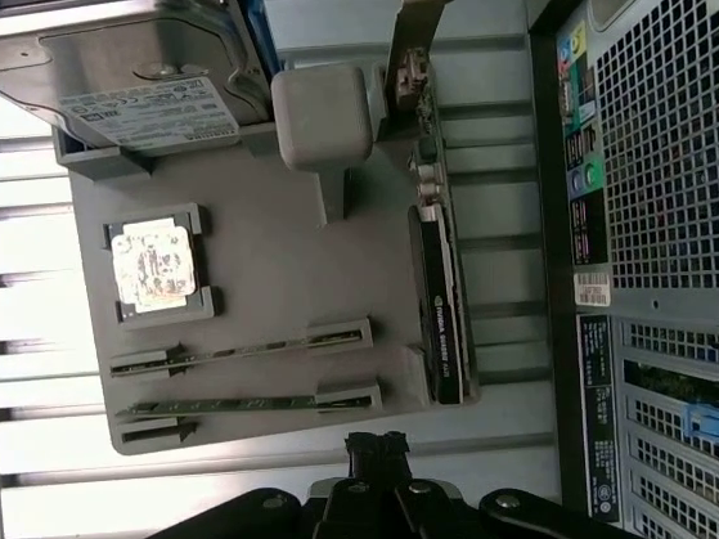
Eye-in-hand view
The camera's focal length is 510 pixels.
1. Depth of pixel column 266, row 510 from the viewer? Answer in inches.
~3.7 inches
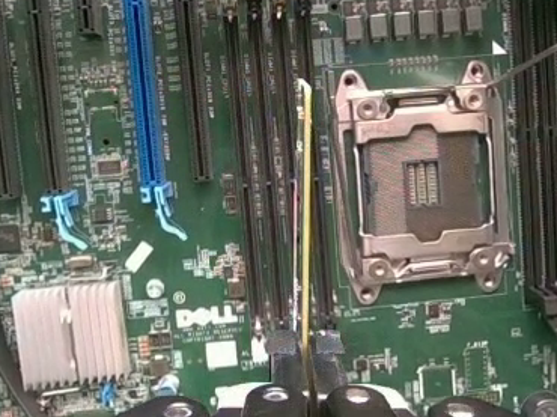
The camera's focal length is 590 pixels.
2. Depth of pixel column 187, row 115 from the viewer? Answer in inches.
~9.9 inches
